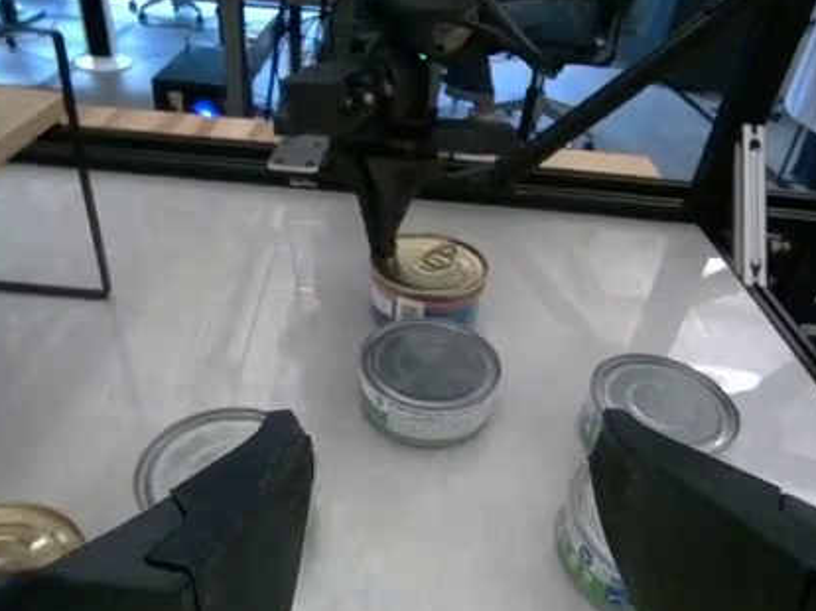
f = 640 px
If the gripper must move toward the gold lid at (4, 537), should it shift left or right in this view?
a) right b) left
Answer:
b)
Sweeping right in the camera image, does the gripper travel toward or away from the gold lid?
a) toward b) away from
Answer:
b)
